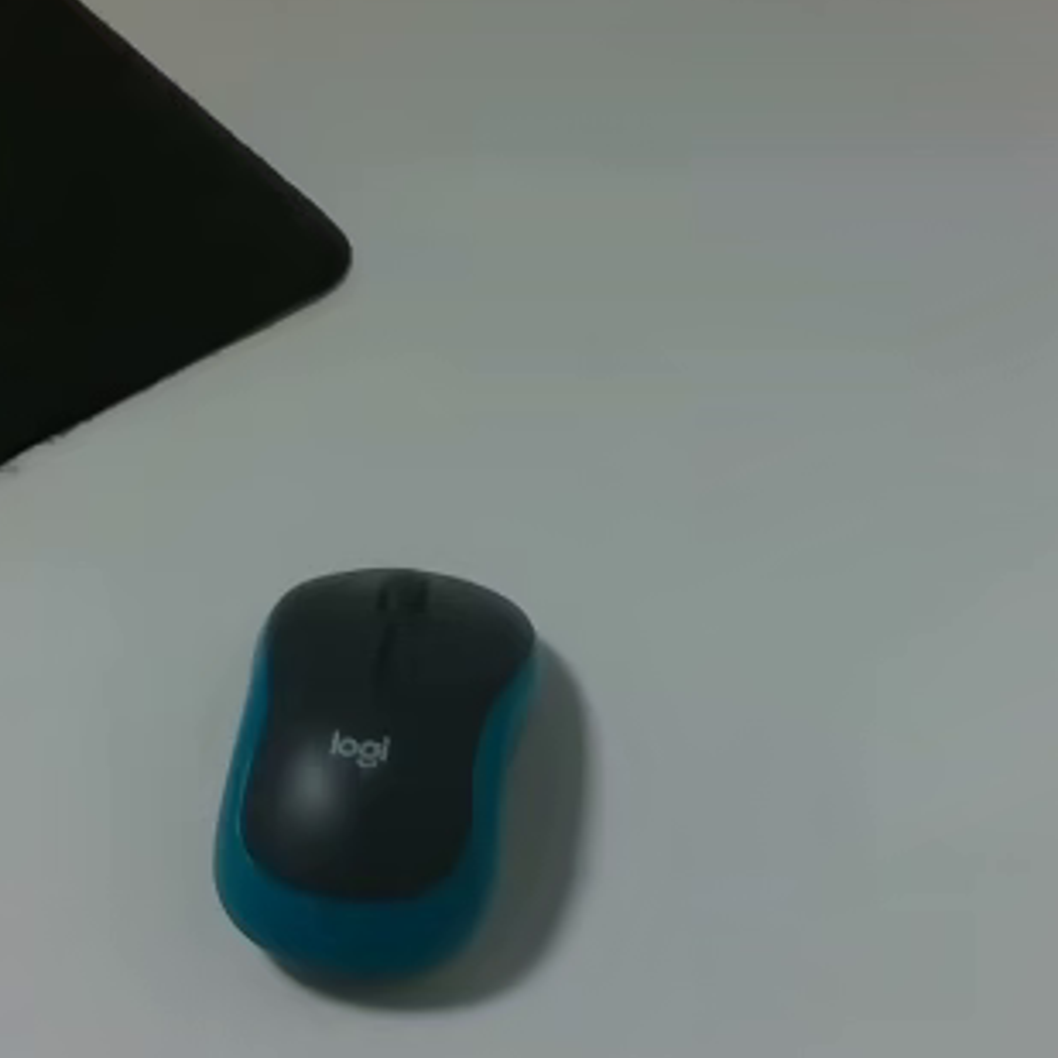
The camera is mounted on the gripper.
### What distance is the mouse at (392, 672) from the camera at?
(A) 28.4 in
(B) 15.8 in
(B) 15.8 in

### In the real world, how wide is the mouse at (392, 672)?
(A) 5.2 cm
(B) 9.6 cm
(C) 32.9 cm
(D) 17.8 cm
(A) 5.2 cm

